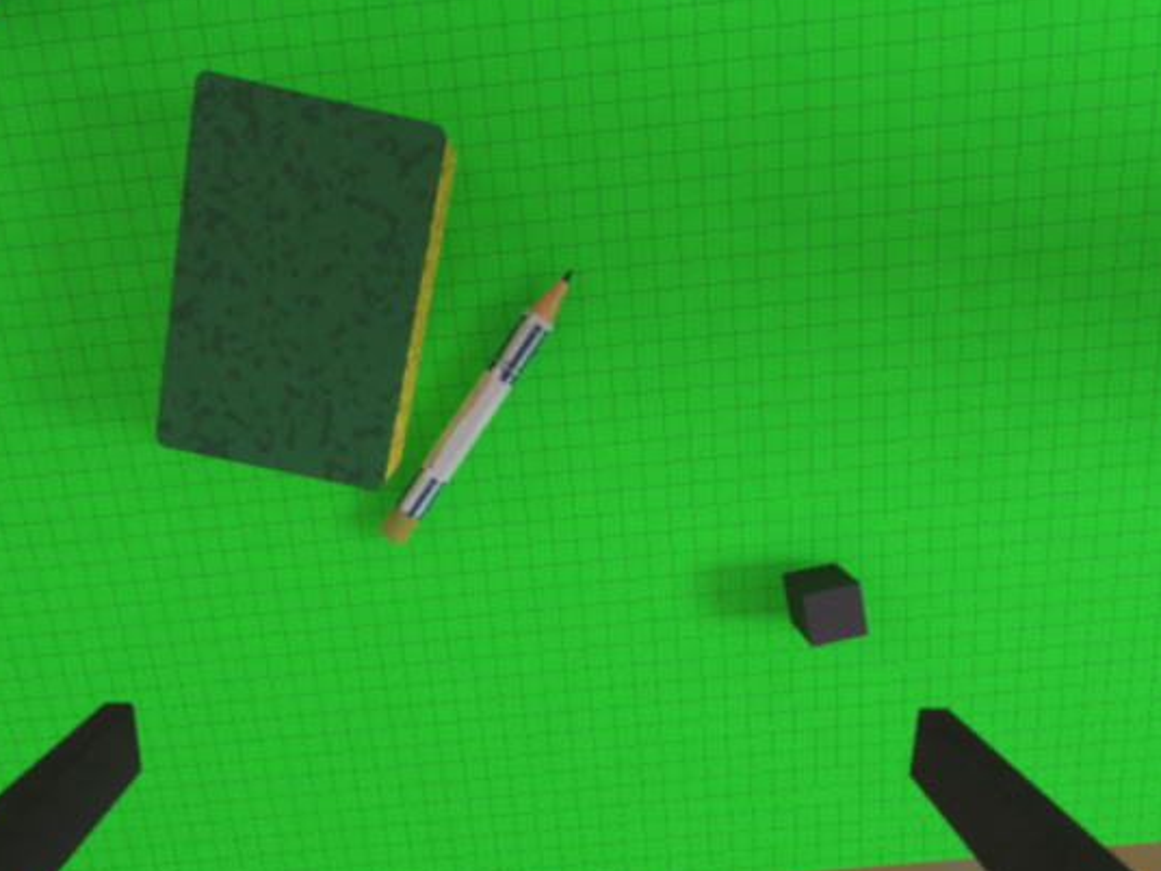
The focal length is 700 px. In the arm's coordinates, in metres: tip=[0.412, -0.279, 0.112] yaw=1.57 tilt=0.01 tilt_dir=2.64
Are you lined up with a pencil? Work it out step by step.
Pencil: at (473, 414)
Where the gripper would land: (524, 464)
Error right in the image ~ -0.017 m
Error up in the image ~ 0.019 m
Image right, in the arm's axes = (cos(yaw), sin(yaw)) = (cos(1.57), sin(1.57)) = (0.001, 1.000)
Image up, in the arm's axes = (-sin(yaw), cos(yaw)) = (-1.000, 0.001)
Move = error right * image right + error up * image up = -0.017 * (0.001, 1.000) + 0.019 * (-1.000, 0.001) = (-0.019, -0.017) m
Target = tip + move = (0.412, -0.279) + (-0.019, -0.017) = (0.393, -0.296) m
Distance to move = sqrt((-0.019)**2 + (-0.017)**2) = 0.025 m
Lined up (within 0.02 m)? 0.025 >= 0.02, so no
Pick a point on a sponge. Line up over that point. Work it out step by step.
Sponge: at (299, 280)
Where the gripper would land: (524, 464)
Error right in the image ~ -0.066 m
Error up in the image ~ 0.063 m
Image right, in the arm's axes = (cos(yaw), sin(yaw)) = (cos(1.57), sin(1.57)) = (0.001, 1.000)
Image up, in the arm's axes = (-sin(yaw), cos(yaw)) = (-1.000, 0.001)
Move = error right * image right + error up * image up = -0.066 * (0.001, 1.000) + 0.063 * (-1.000, 0.001) = (-0.063, -0.066) m
Target = tip + move = (0.412, -0.279) + (-0.063, -0.066) = (0.349, -0.345) m
Distance to move = sqrt((-0.063)**2 + (-0.066)**2) = 0.091 m
Lined up before the move (within 0.02 m)? 0.091 >= 0.02, so no
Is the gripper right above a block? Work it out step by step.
Block: at (826, 605)
Where the gripper would land: (524, 464)
Error right in the image ~ 0.105 m
Error up in the image ~ -0.046 m
Image right, in the arm's axes = (cos(yaw), sin(yaw)) = (cos(1.57), sin(1.57)) = (0.001, 1.000)
Image up, in the arm's axes = (-sin(yaw), cos(yaw)) = (-1.000, 0.001)
Move = error right * image right + error up * image up = 0.105 * (0.001, 1.000) + (-0.046) * (-1.000, 0.001) = (0.046, 0.105) m
Target = tip + move = (0.412, -0.279) + (0.046, 0.105) = (0.458, -0.174) m
Distance to move = sqrt(0.046**2 + 0.105**2) = 0.115 m
Lined up (within 0.02 m)? 0.115 >= 0.02, so no
